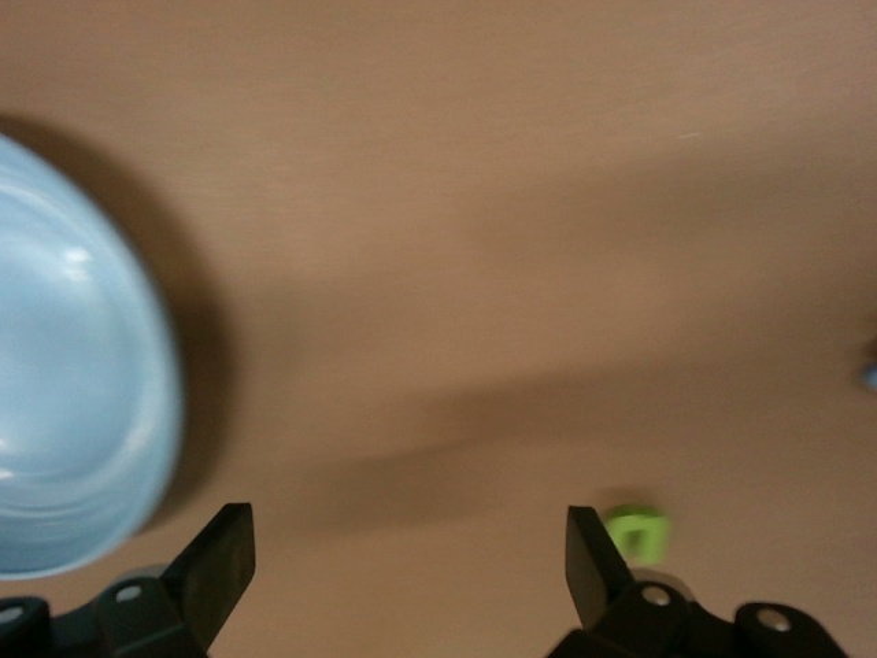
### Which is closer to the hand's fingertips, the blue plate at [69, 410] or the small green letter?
small green letter

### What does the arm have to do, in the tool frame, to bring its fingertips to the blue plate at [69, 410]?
left 15.4 cm; up 2.3 cm; forward 6.9 cm

